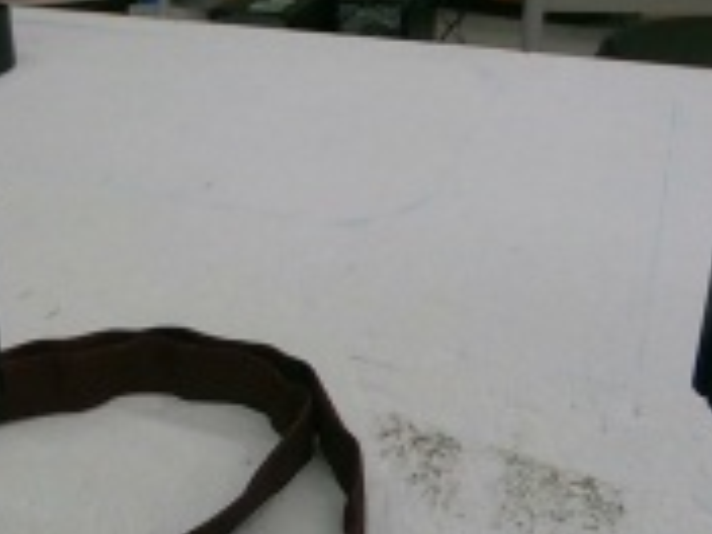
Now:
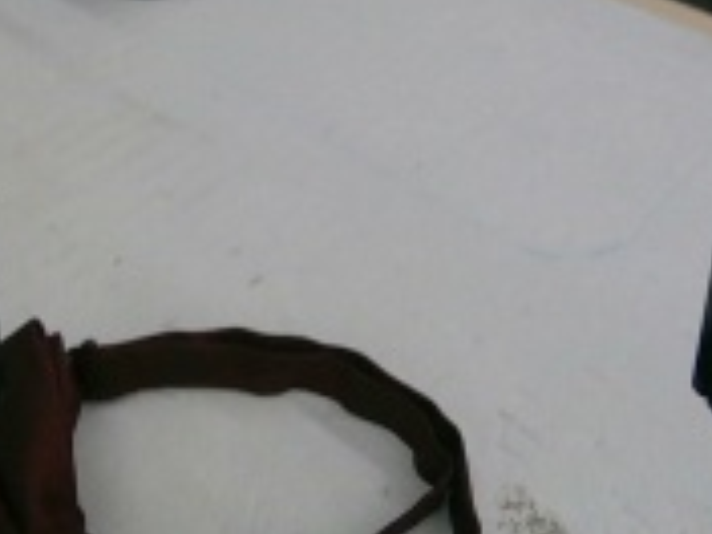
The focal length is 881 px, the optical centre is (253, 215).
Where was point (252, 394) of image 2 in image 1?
[68, 413]
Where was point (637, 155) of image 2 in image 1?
[415, 132]
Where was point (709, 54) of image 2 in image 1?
[453, 54]
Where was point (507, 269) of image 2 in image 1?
[320, 240]
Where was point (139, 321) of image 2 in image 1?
out of view
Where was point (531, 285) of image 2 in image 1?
[349, 247]
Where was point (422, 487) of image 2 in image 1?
[287, 445]
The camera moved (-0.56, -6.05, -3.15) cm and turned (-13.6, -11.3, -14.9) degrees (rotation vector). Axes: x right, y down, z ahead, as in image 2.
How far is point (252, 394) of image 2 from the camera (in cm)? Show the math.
In image 1: (68, 413)
Lens distortion: small
Corrected for the turn = (68, 413) rotated by (13.6, 11.3, 14.9) degrees = (229, 171)
Shift in y = 171 - 394 = -223 px
Pixels from centre = 171 - 215 = -44 px
Depth = (focal length × move down - pixels from centre × move ahead) / shift = (881 × (-6.05) - (-44) × (-3.15)) / (-223) = (-5330.05 - 138.6) / (-223) = -5468.65 / (-223) = 24.5 cm
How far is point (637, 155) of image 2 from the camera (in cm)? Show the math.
In image 1: (415, 132)
Lens distortion: small
Corrected for the turn = (415, 132) rotated by (13.6, 11.3, 14.9) degrees = (663, -23)
Shift in y = -23 - 155 = -178 px
Pixels from centre = -23 - 215 = -238 px
Depth = (focal length × move down - pixels from centre × move ahead) / shift = (881 × (-6.05) - (-238) × (-3.15)) / (-178) = (-5330.05 - 749.7) / (-178) = -6079.75 / (-178) = 34.2 cm
